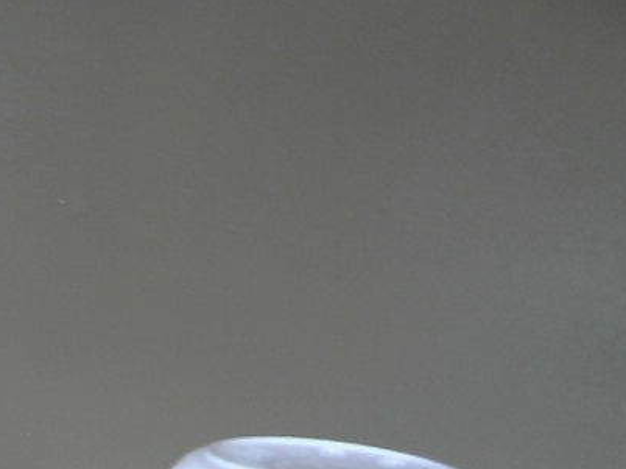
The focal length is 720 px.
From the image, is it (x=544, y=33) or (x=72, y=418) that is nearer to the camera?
(x=544, y=33)

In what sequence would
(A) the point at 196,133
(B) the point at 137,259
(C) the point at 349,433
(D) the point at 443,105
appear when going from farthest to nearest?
1. (C) the point at 349,433
2. (B) the point at 137,259
3. (A) the point at 196,133
4. (D) the point at 443,105

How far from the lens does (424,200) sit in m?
0.29

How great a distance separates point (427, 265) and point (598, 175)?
7.9cm

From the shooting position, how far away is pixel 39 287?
36.9 centimetres

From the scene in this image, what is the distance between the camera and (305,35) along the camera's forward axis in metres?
0.25

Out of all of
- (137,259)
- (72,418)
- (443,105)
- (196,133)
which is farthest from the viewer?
(72,418)

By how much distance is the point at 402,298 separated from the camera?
0.34 metres

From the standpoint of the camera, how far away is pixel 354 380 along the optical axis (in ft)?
1.28

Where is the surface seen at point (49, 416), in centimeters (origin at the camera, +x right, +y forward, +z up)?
(-17.6, 46.9, -12.2)

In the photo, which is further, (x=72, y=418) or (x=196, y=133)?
(x=72, y=418)

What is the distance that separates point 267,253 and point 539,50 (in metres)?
0.14

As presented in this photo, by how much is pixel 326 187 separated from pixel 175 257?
0.288ft

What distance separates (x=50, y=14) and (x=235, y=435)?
288 millimetres

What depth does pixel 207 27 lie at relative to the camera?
0.25m

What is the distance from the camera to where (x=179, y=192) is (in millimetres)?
309

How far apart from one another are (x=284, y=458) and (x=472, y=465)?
35.0cm

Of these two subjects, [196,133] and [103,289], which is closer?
[196,133]

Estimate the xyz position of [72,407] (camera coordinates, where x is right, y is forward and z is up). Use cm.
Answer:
(-15.5, 45.4, -11.2)

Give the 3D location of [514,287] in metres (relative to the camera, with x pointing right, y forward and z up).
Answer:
(0.087, 0.325, -0.023)

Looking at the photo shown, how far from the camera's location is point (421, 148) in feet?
0.91

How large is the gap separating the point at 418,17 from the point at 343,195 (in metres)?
0.08

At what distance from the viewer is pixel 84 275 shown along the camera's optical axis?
0.36 meters
